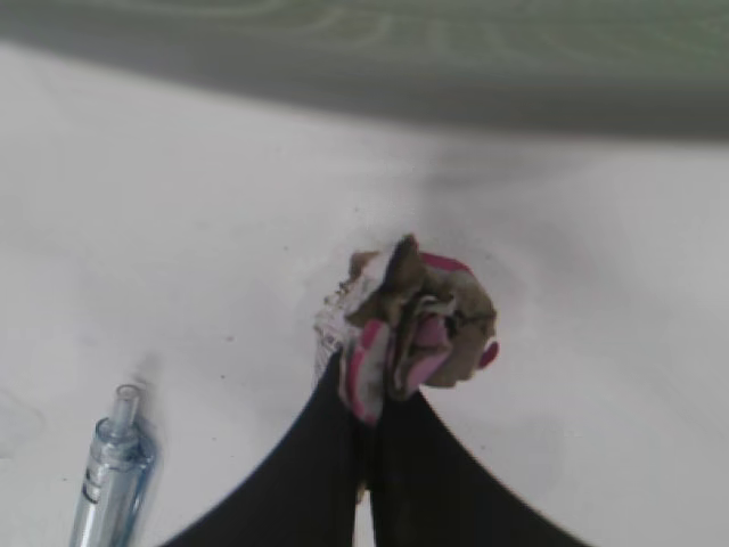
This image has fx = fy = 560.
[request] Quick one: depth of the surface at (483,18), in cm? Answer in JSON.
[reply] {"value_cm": 11.4}
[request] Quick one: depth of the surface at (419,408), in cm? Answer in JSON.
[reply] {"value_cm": 9.3}
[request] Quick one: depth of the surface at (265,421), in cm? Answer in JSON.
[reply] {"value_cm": 14.5}
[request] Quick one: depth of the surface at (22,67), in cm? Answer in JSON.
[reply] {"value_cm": 12.5}
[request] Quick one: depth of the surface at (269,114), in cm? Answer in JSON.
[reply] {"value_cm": 12.3}
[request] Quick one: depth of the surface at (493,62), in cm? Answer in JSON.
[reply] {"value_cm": 11.7}
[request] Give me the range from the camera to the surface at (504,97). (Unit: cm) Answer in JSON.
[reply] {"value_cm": 11.9}
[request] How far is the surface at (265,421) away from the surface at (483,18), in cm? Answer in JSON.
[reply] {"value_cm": 10.8}
